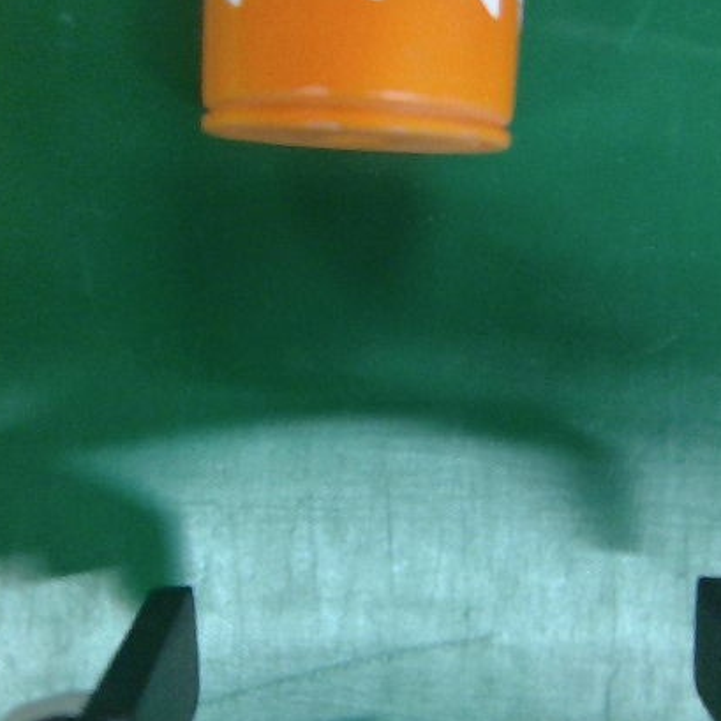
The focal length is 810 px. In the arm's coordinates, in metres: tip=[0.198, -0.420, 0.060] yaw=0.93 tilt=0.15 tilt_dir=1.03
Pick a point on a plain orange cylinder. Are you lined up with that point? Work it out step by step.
Plain orange cylinder: pixel (365, 0)
Where the gripper would land: (440, 605)
Gap right in the picture ≈ -0.019 m
Gap up in the picture ≈ 0.103 m
Picture right, in the arm's axes = (cos(yaw), sin(yaw)) = (cos(0.93), sin(0.93)) = (0.598, 0.802)
Picture up, in the arm's axes = (-sin(yaw), cos(yaw)) = (-0.802, 0.598)
Move = gap right × picture right + gap up × picture up = -0.019 × (0.598, 0.802) + 0.103 × (-0.802, 0.598) = (-0.094, 0.046) m
Target = tip + move = (0.198, -0.420) + (-0.094, 0.046) = (0.104, -0.374) m
Length of the move = √((-0.094)² + 0.046²) = 0.105 m
Lined up (within 0.02 m)? 0.105 ≥ 0.02, so no
